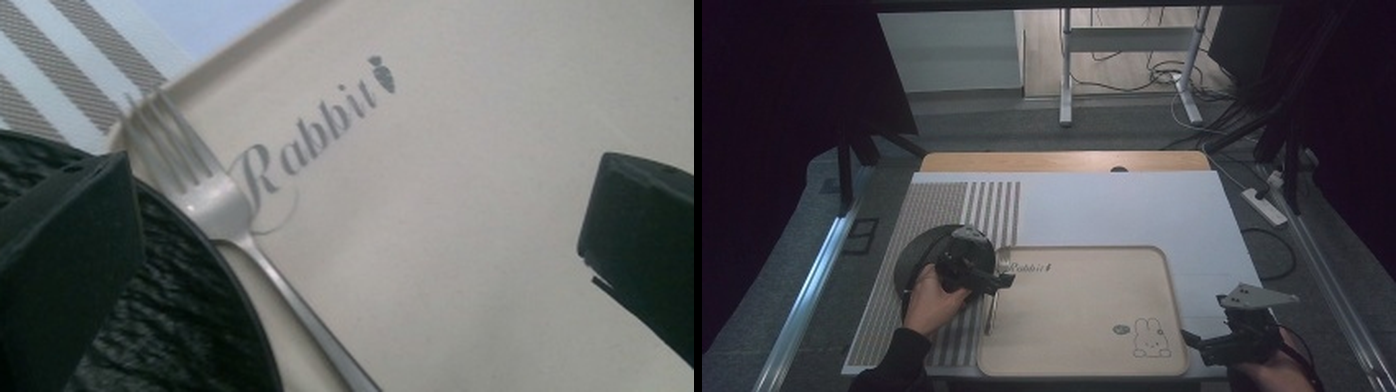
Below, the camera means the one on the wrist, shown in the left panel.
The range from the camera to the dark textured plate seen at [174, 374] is thirteen centimetres.
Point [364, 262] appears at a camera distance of seventeen centimetres.
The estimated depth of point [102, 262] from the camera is seven centimetres.
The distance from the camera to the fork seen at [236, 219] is sixteen centimetres.
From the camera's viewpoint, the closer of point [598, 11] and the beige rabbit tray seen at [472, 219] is the beige rabbit tray seen at [472, 219].
